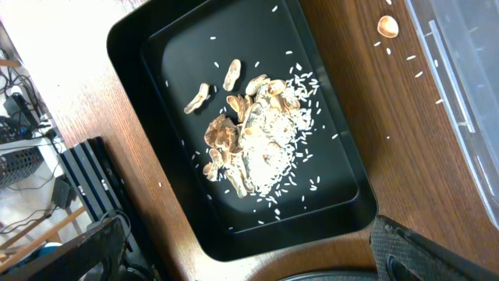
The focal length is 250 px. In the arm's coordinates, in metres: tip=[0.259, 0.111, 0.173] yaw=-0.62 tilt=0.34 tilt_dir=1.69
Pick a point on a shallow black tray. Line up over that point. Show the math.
Shallow black tray: at (161, 49)
Where the gripper would land: (288, 140)
Error right in the image ≈ -0.143 m
Error up in the image ≈ 0.093 m
Image right, in the arm's axes = (cos(yaw), sin(yaw)) = (cos(-0.62), sin(-0.62)) = (0.814, -0.581)
Image up, in the arm's axes = (-sin(yaw), cos(yaw)) = (0.581, 0.814)
Move = error right × image right + error up × image up = -0.143 × (0.814, -0.581) + 0.093 × (0.581, 0.814) = (-0.062, 0.159) m
New position = tip + move = (0.259, 0.111) + (-0.062, 0.159) = (0.197, 0.270) m
Distance to move = √((-0.062)² + 0.159²) = 0.171 m
Lined up to begin with (within 0.02 m)? 0.171 ≥ 0.02, so no
